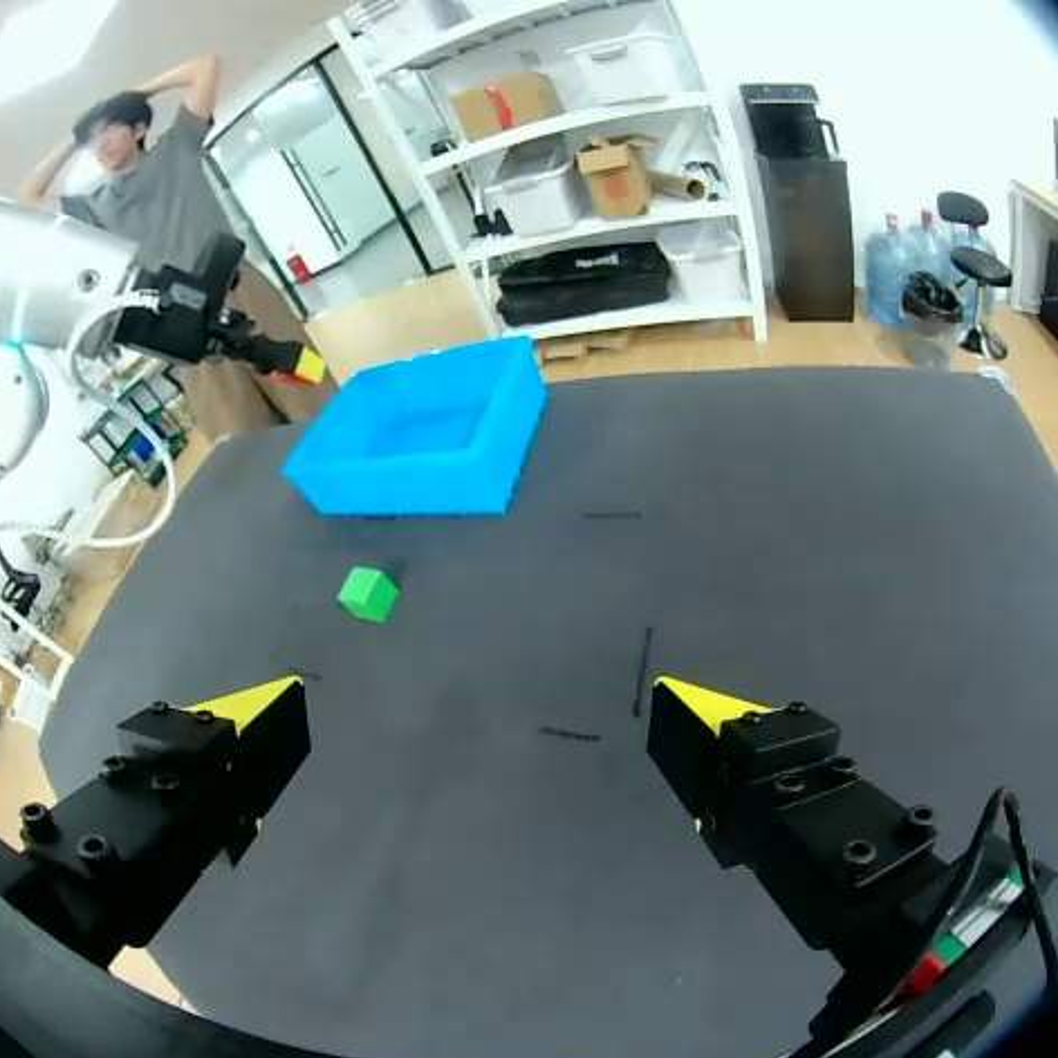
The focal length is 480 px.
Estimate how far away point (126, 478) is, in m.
2.78
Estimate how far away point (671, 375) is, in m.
0.43
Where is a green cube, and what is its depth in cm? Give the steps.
Pixel: (368, 590)
Opposite edges: (344, 583), (396, 604)
Span in the image = √((396 − 344)² + (604 − 583)²) = 56 px
True span ≈ 4.5 cm
Distance from the camera = focal length × true span / span in the image = 480 × 4.5 / 56 = 38.6 cm
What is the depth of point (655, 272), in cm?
154.3
